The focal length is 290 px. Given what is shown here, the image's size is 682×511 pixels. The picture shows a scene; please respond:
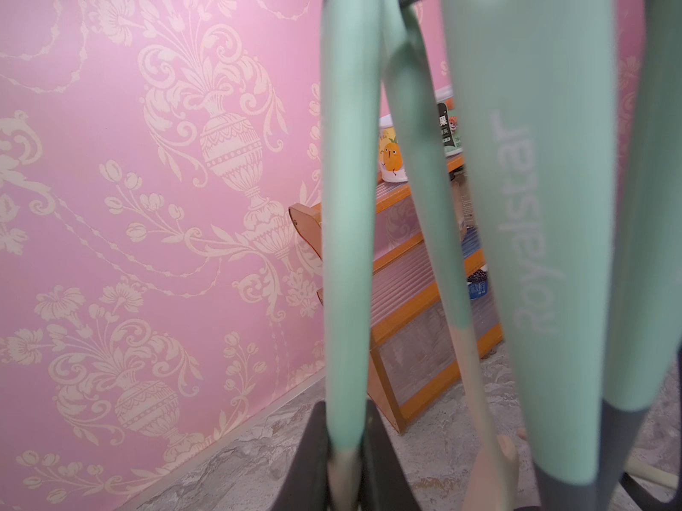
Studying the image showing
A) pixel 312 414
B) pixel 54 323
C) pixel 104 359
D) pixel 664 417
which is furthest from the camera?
pixel 104 359

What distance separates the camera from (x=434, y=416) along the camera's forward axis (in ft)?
1.300

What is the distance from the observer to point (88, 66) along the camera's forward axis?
0.325 meters

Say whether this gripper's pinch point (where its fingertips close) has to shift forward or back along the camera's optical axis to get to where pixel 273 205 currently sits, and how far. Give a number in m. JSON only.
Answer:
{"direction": "forward", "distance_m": 0.352}

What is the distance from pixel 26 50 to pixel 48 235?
187 millimetres

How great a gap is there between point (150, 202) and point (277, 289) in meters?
0.216

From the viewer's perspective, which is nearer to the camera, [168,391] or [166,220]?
[166,220]

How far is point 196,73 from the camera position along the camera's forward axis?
0.366 meters

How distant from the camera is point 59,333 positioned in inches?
15.05

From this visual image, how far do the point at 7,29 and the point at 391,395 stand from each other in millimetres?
558

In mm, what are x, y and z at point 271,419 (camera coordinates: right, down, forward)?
(-117, 259, 489)

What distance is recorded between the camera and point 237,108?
39.4 cm

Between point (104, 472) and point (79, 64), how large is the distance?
0.537 metres

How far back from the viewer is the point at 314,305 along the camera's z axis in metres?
0.525

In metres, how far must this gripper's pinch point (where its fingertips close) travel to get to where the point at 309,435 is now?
0.021

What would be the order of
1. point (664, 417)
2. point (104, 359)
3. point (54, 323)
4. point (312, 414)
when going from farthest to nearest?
point (104, 359) → point (54, 323) → point (664, 417) → point (312, 414)

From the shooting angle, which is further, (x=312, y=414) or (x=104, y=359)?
(x=104, y=359)

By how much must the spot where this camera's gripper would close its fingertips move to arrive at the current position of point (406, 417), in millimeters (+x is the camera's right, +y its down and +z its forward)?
(87, 155, 292)

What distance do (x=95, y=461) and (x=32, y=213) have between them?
1.161 feet

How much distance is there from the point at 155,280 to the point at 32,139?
0.644ft

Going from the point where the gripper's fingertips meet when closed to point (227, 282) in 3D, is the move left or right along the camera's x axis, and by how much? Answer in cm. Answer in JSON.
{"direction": "left", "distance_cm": 17.8}

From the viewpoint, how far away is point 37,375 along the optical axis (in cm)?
38.5

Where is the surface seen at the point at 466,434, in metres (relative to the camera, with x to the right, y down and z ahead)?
(0.159, 0.211, 0.362)

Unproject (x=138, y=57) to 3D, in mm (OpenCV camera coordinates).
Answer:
(-241, -221, 340)

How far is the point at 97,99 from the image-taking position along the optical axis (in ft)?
1.102

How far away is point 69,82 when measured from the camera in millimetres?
323
